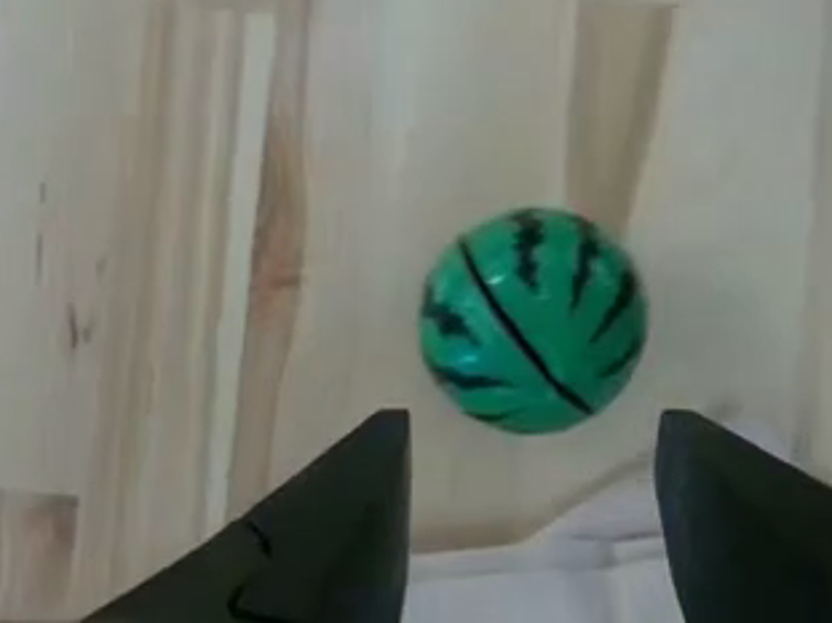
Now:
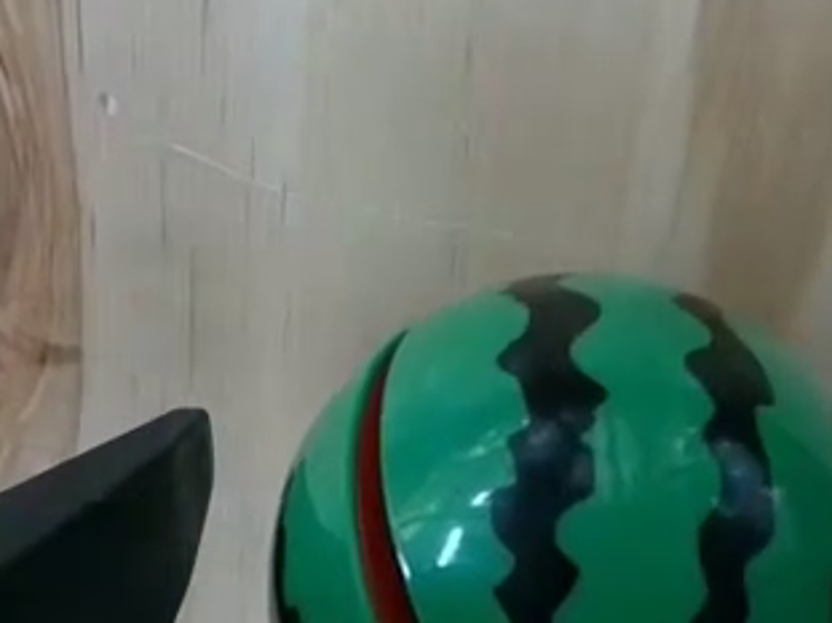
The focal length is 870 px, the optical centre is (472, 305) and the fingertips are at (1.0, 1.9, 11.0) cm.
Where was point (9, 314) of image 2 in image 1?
[266, 264]
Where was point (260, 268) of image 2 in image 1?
[383, 234]
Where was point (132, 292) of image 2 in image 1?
[325, 248]
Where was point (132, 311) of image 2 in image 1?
[324, 257]
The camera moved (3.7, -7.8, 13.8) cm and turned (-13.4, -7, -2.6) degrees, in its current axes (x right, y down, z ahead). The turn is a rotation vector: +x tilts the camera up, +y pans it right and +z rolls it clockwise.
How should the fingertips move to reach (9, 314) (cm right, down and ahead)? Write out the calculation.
Same point in image 1: (266, 264)
Lens distortion: small
Without the rotation = (266, 264) rotated by (13.4, 7, 2.6) degrees = (377, 50)
Parallax in x = 377 - 9 = 368 px
Pixels from centre = 377 - 472 = -95 px
Depth = (focal length * move right - pixels from centre * move ahead) / parallax = (870 * 3.7 - (-95) * 13.8) / 368 = (3219 - (-1311)) / 368 = 4530 / 368 = 12.3 cm
Right of the camera = (x - centre x) * depth / focal length = (9 - 472) * 12.3 / 870 = -6.5 cm
Down from the camera = (y - centre y) * depth / focal length = (314 - 305) * 12.3 / 870 = 0.1 cm
Offset = (right, down, depth) - fingertips = (-6.5, 0.1, 12.3) - (1.0, 1.9, 11.0) = (-7.5, -1.8, 1.3) cm
Between the fingers? no
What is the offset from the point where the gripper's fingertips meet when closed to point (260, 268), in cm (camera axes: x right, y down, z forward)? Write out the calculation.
Same point in image 1: (383, 234)
Lens distortion: small
Without the rotation = (383, 234) rotated by (13.4, 7, 2.6) degrees = (497, 20)
Parallax in y = 20 - 268 = -248 px
Pixels from centre = 20 - 305 = -285 px
Depth = (focal length * move down - pixels from centre * move ahead) / parallax = (870 * (-7.8) - (-285) * 13.8) / (-248) = (-6786 - (-3933)) / (-248) = -2853 / (-248) = 11.5 cm
Right of the camera = (x - centre x) * depth / focal length = (260 - 472) * 11.5 / 870 = -2.8 cm
Down from the camera = (y - centre y) * depth / focal length = (268 - 305) * 11.5 / 870 = -0.5 cm
Offset = (right, down, depth) - fingertips = (-2.8, -0.5, 11.5) - (1.0, 1.9, 11.0) = (-3.8, -2.4, 0.5) cm
Between the fingers? no
